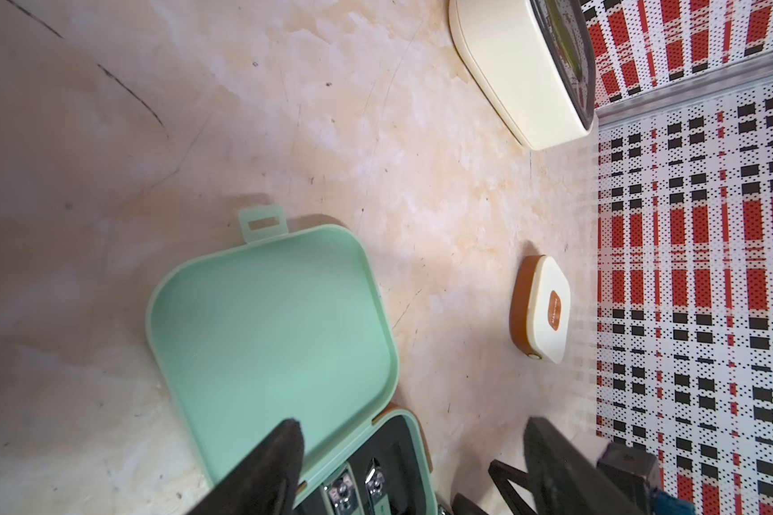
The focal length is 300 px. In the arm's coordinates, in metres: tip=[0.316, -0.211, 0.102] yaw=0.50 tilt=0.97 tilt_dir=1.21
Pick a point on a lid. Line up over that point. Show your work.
Lid: at (269, 329)
Spot straight below the gripper: (290, 383)
Offset right in the picture: about -0.011 m
Offset up in the picture: about 0.026 m
Picture right, in the arm's axes = (cos(yaw), sin(yaw)) = (cos(0.50), sin(0.50)) = (0.878, 0.479)
Picture up, in the arm's axes = (-sin(yaw), cos(yaw)) = (-0.479, 0.878)
Move = offset right * picture right + offset up * picture up = -0.011 * (0.878, 0.479) + 0.026 * (-0.479, 0.878) = (-0.022, 0.018) m
New position = tip + move = (0.316, -0.211) + (-0.022, 0.018) = (0.294, -0.193) m
Distance to move = sqrt((-0.022)^2 + 0.018^2) = 0.028 m
Already lined up (within 0.02 m)? 0.028 >= 0.02, so no
